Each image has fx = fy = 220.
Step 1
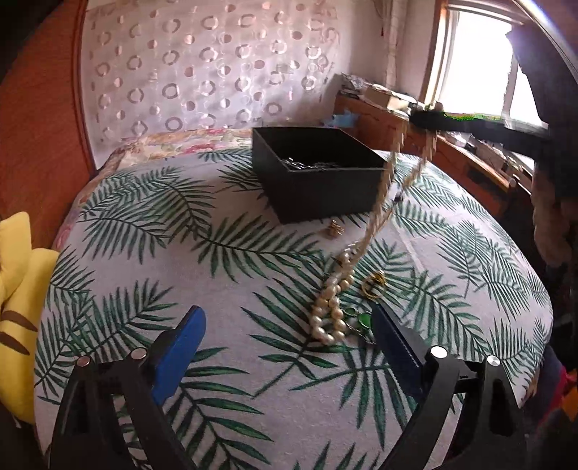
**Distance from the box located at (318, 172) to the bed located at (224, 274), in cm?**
11.2 centimeters.

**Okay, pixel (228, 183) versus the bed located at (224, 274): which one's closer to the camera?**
The bed located at (224, 274).

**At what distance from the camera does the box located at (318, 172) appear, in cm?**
17.8 centimeters.

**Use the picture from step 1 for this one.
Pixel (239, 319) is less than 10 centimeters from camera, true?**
No.

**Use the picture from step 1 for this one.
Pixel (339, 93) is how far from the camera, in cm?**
185.8 centimeters.

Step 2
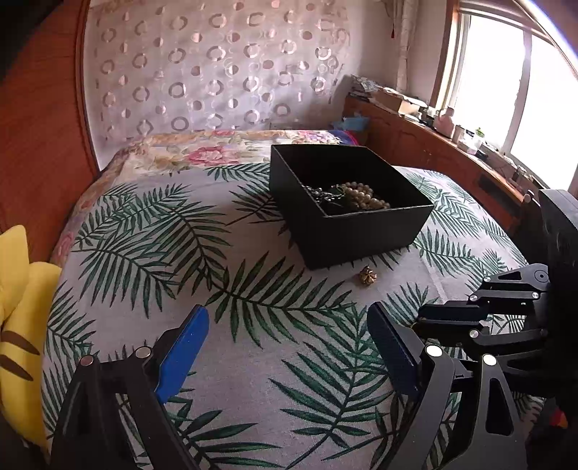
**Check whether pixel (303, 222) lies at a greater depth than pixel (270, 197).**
No.

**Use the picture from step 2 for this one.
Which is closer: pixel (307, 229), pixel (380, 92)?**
Pixel (307, 229).

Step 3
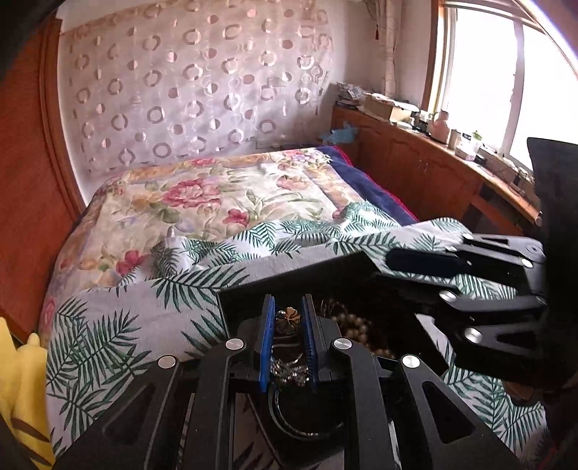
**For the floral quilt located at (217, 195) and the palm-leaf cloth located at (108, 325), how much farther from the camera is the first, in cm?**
71.2 centimeters.

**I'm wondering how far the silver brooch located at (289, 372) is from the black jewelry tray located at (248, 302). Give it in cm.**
5.8 centimeters.

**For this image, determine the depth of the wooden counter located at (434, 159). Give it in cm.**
108.6 centimeters.

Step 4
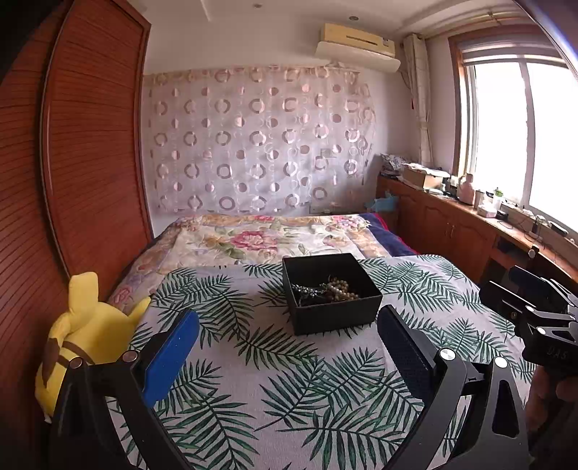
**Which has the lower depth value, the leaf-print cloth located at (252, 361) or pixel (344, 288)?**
The leaf-print cloth located at (252, 361).

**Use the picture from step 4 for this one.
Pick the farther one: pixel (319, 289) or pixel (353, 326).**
Pixel (319, 289).

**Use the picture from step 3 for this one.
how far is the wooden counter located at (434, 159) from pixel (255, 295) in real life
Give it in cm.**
142.9 centimeters.

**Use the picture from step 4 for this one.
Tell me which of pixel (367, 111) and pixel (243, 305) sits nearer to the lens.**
Pixel (243, 305).

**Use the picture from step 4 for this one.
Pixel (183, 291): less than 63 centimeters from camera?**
Yes.

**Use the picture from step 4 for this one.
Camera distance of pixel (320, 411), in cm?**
19.3 centimeters.

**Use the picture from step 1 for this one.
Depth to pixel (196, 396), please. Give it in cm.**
9.9 centimeters.

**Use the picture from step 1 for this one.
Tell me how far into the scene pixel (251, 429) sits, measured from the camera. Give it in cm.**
9.0 centimeters.

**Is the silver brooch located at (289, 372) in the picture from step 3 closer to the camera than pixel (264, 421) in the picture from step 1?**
No.

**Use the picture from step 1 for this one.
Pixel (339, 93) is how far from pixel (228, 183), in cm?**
227.7 centimeters.

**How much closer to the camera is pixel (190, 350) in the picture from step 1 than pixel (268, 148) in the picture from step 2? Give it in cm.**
99.1 centimeters.

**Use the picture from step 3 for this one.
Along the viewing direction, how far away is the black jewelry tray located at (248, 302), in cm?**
15.6 centimeters.

